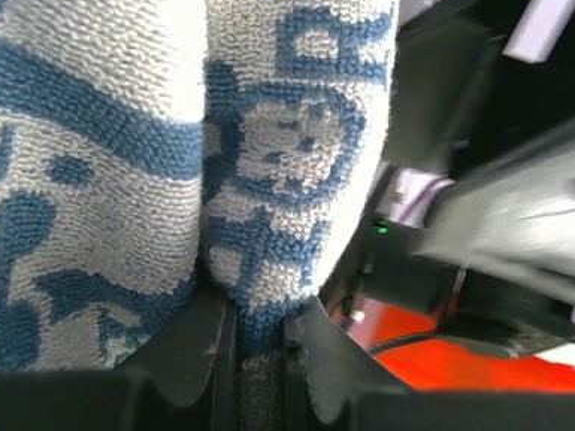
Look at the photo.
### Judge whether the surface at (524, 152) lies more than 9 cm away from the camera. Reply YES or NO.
YES.

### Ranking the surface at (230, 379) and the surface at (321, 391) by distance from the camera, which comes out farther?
surface at (230, 379)

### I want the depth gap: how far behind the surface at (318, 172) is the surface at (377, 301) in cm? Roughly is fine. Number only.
36

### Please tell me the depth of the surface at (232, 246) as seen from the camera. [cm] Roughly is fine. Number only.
12

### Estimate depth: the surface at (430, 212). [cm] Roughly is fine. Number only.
12

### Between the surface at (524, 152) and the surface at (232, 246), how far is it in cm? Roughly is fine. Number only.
6

